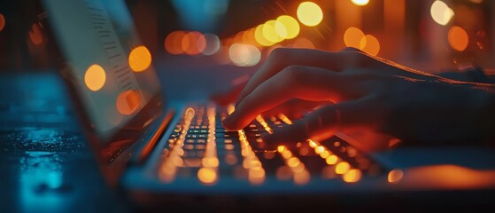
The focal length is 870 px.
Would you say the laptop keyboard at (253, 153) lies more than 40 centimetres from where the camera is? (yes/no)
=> yes
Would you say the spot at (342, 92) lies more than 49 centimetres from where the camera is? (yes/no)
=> yes
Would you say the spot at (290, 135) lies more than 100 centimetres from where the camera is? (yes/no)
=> no
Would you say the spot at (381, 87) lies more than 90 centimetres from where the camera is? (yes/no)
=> no
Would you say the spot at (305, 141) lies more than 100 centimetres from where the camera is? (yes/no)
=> no
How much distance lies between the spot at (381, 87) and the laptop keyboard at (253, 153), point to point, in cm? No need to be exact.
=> 13 centimetres
